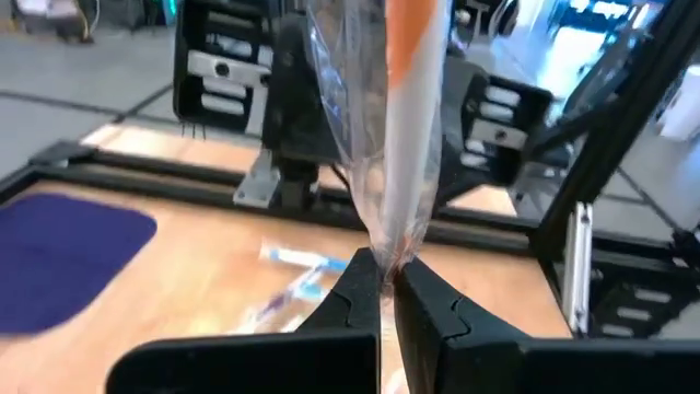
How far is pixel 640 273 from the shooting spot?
1.604 ft

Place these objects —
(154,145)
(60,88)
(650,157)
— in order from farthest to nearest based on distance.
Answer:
(650,157) → (60,88) → (154,145)

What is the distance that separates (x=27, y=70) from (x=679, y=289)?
13.206 feet

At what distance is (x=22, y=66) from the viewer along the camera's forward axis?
286.3cm

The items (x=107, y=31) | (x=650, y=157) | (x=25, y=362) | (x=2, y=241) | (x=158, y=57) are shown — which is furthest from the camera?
(x=107, y=31)

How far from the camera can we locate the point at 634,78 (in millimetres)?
346

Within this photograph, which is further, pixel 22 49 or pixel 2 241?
pixel 22 49

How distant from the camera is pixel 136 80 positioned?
2935 millimetres

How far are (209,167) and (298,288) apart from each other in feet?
0.836

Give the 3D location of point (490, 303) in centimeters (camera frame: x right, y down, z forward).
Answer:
(16.6, 12.4, 42.6)

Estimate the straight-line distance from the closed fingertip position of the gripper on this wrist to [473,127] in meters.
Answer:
0.125

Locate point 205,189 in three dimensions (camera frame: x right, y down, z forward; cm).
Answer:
(-21.1, -1.5, 50.5)

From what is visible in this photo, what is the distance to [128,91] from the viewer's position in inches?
108.28

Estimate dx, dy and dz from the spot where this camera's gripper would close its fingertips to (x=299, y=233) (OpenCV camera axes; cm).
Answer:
(-8.3, 2.6, 37.0)

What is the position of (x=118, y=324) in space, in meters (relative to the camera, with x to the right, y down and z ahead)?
(-0.229, 0.121, 0.343)

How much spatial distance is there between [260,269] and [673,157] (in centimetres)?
386.3

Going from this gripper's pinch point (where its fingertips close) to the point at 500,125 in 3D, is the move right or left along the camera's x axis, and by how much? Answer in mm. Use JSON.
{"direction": "right", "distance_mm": 75}

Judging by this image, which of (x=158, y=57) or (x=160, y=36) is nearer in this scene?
(x=158, y=57)

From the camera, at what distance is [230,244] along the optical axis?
44.7cm

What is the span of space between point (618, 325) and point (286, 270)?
51.8 centimetres

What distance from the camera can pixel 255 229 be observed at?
474 mm

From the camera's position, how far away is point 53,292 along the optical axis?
1.176ft

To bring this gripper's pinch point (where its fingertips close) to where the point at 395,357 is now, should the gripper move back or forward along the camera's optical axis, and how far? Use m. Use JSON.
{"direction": "forward", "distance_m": 0.245}

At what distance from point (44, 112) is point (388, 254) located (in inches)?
124.41

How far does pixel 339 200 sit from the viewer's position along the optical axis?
1.697 feet

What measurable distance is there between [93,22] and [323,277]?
15.349ft

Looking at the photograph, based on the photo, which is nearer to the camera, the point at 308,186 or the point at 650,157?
the point at 308,186
